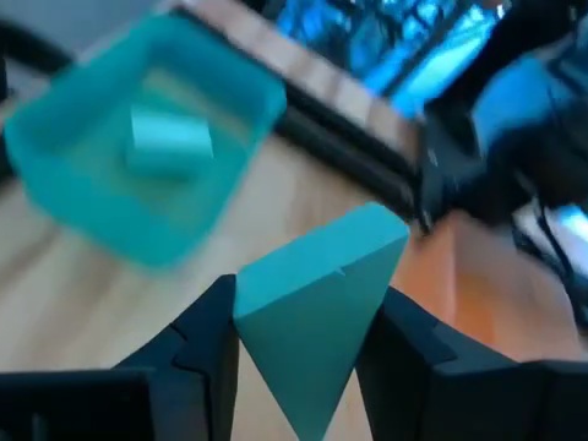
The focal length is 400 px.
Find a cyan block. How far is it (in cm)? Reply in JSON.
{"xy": [311, 289], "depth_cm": 7.8}
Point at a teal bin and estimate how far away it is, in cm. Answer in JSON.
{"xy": [169, 71], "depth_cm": 35.8}
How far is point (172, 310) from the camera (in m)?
0.260
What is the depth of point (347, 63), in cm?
214.5
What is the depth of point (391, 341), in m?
0.074
